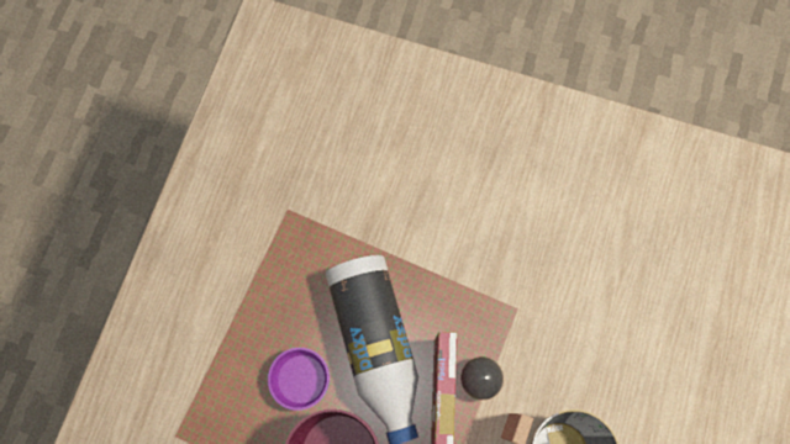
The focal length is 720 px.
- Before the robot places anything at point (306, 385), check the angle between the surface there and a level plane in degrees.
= 0
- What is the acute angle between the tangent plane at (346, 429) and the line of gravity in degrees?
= 90
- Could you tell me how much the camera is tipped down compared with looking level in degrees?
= 76
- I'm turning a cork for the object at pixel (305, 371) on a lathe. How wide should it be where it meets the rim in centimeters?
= 5.6
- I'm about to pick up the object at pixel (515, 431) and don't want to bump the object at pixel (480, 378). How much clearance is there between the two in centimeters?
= 2.3
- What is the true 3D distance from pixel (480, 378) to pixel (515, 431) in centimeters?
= 6.3
